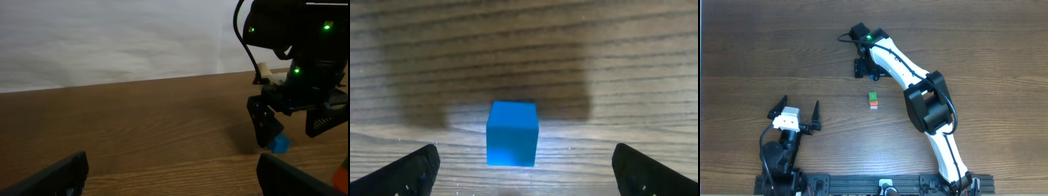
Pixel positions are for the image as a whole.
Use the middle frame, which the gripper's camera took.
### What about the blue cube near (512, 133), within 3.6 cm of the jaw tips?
yes

